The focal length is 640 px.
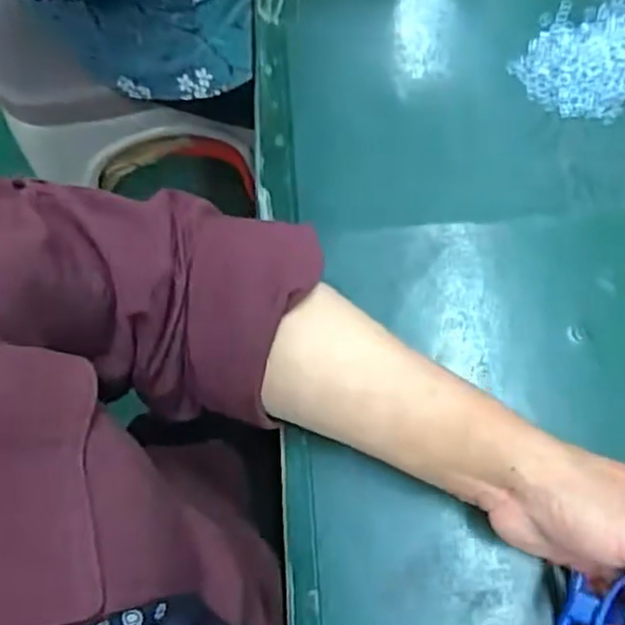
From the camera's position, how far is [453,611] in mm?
350

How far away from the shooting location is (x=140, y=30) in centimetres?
66.5

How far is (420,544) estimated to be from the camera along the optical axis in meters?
0.367

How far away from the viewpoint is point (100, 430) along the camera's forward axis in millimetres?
296

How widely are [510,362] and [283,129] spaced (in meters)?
0.233

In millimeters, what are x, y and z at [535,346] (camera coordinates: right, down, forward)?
(146, 22, 394)

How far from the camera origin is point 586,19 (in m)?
0.463

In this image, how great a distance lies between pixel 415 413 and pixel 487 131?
246 millimetres

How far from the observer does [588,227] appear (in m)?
0.413

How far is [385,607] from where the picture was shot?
0.358 metres

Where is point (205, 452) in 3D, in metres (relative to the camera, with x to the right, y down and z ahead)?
(-0.072, 0.104, 0.495)

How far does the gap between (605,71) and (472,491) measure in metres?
0.331

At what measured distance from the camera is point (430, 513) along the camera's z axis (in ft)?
1.226

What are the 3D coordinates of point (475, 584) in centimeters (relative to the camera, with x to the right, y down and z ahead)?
(9.6, 15.6, 35.3)

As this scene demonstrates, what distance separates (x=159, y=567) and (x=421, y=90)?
0.373m

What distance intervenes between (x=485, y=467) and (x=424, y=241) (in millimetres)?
184

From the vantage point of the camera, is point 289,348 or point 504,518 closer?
point 504,518

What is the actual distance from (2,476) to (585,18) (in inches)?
18.66

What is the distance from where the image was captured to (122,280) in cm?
32.9
